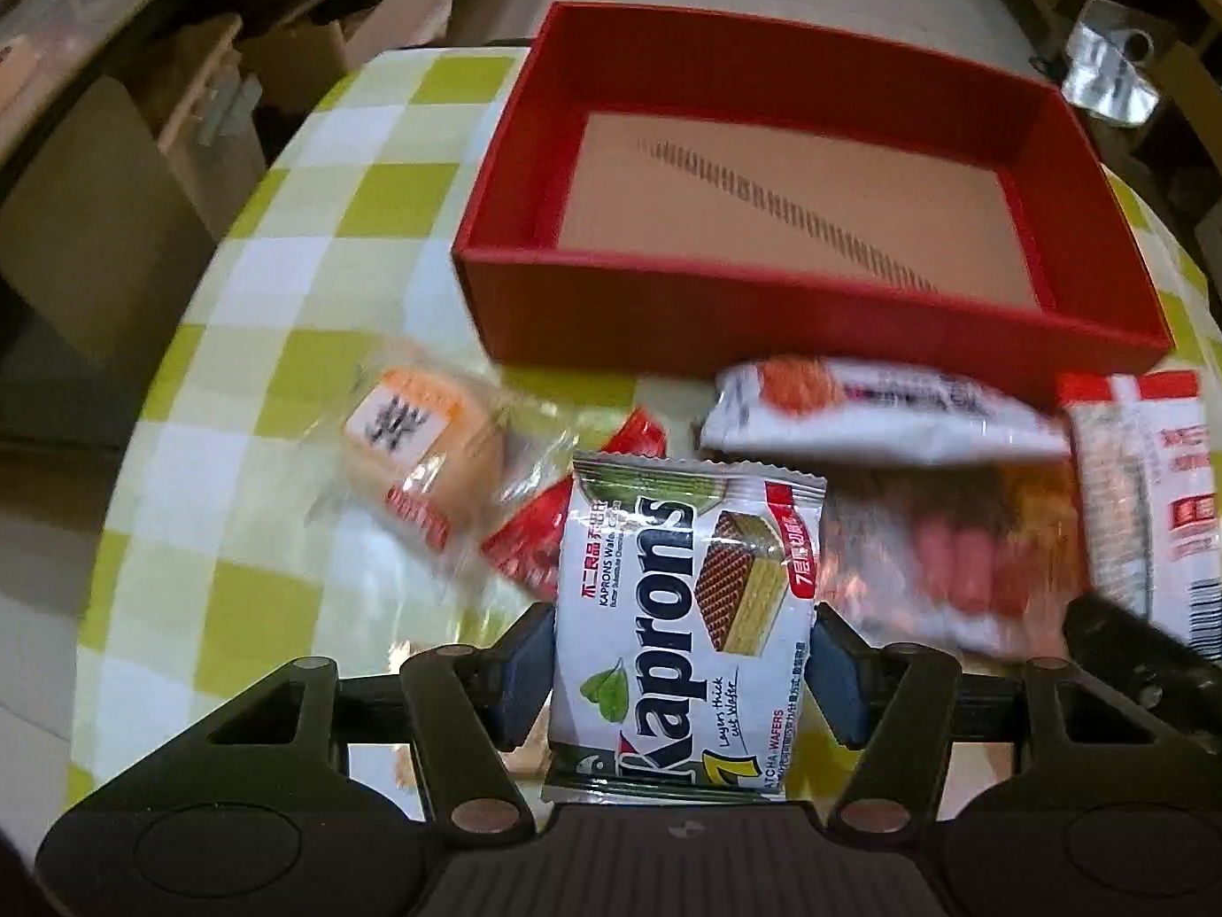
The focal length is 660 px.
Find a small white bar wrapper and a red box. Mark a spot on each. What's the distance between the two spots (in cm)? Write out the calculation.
Small white bar wrapper: pixel (688, 566), depth ≈ 14.1 cm
Red box: pixel (609, 310), depth ≈ 23.1 cm
Offset in the image plane ≈ 8.2 cm
Depth offset = 23.1 - 14.1 = 9.0 cm
Distance = sqrt(offset in the image plane^2 + depth offset^2) = sqrt(8.2^2 + 9.0^2) = 12.2 cm
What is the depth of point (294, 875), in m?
0.045
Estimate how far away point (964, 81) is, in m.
0.299
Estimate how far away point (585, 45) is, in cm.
29.8
